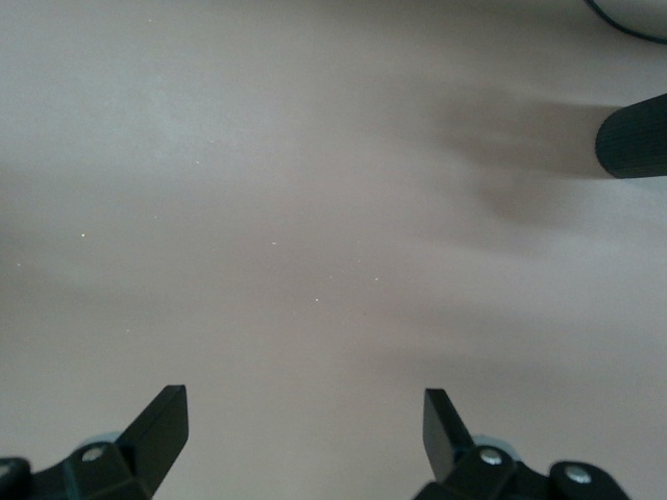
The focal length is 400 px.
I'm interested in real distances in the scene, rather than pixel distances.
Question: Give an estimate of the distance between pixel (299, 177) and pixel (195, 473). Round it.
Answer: 47 cm

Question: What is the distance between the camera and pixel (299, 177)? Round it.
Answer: 55 cm

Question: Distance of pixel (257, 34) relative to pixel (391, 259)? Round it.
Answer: 35 cm

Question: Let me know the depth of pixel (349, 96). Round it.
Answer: 54 cm

